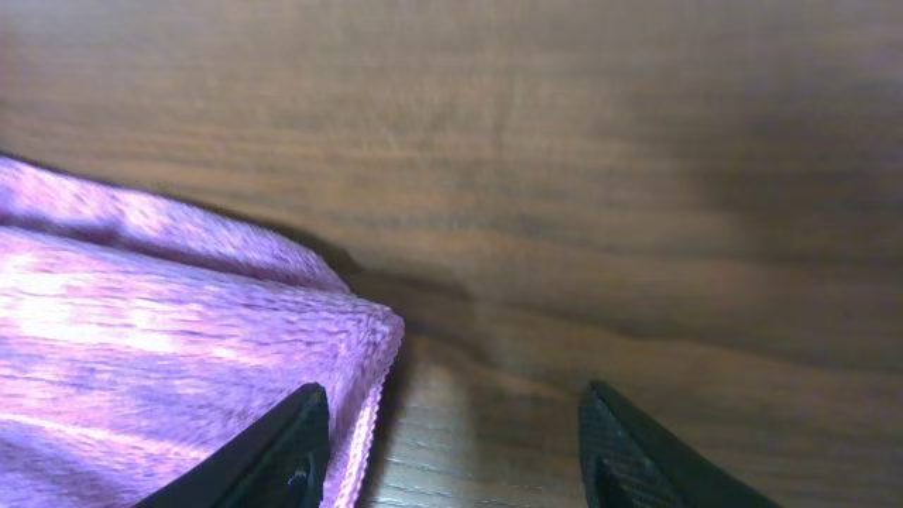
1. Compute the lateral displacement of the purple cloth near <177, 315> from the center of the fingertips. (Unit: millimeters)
left 89mm
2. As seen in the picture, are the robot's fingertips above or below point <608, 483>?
above
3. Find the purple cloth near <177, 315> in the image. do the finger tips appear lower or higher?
lower
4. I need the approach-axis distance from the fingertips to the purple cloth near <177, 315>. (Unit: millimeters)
55mm
